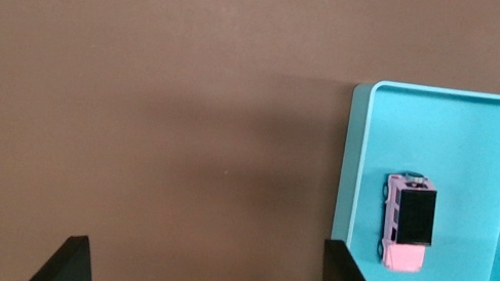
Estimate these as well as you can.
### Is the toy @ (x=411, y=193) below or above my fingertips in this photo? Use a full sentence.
In the photo, the toy @ (x=411, y=193) is above the fingertips.

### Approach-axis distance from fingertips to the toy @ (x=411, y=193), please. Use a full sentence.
Along where the gripper points, the separation between its tips and the toy @ (x=411, y=193) is 29.7 cm.

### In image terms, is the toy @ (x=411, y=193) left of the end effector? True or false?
False.

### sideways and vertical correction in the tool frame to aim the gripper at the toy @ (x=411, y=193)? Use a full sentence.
It's 22.1 cm to the right and 8.0 cm down in the gripper's frame.

